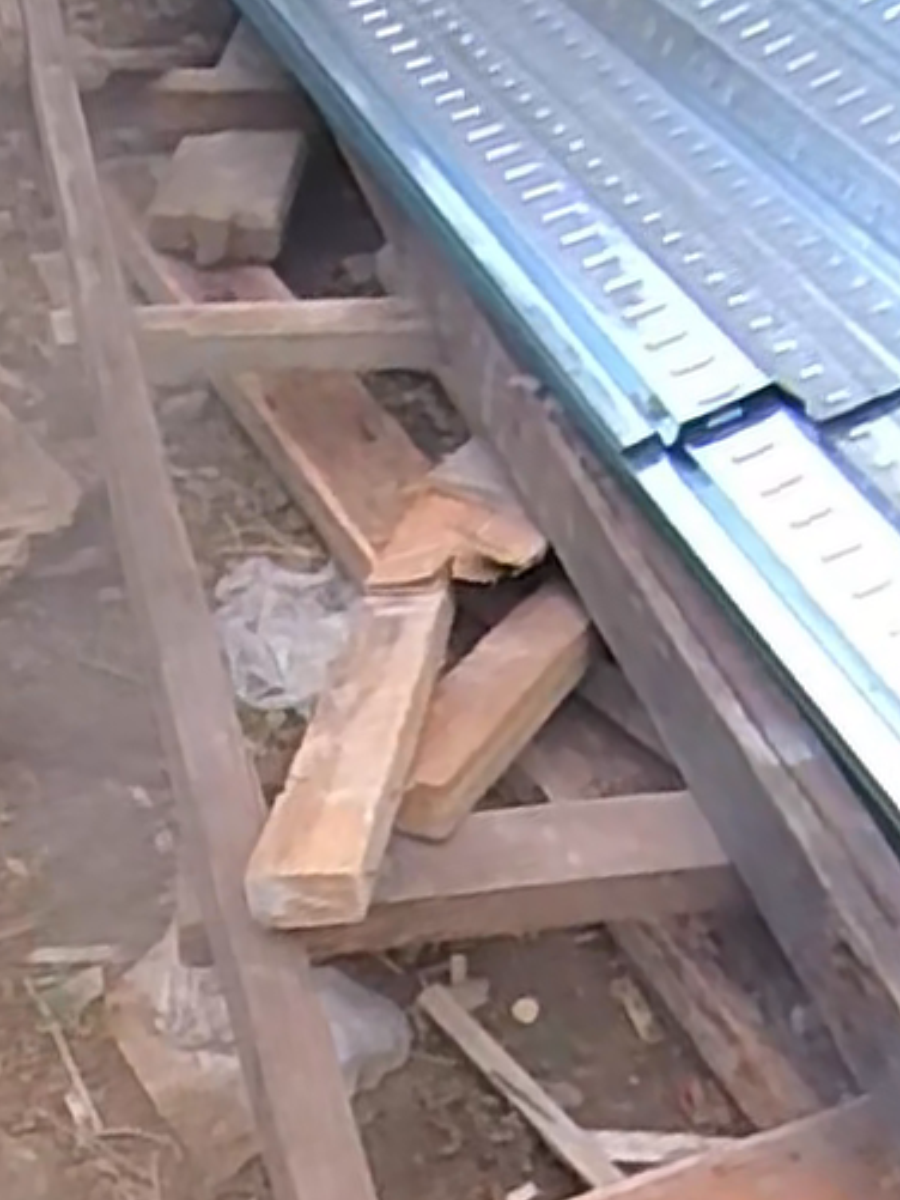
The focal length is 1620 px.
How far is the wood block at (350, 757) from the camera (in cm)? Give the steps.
Edges: (400, 591), (294, 932)
Physical size ~ 20.6 cm
Apparent size = sqrt((400 - 294)**2 + (932 - 591)**2) = 357 px
Distance from the camera = focal length * physical size / apparent size = 1620 * 20.6 / 357 = 93.5 cm
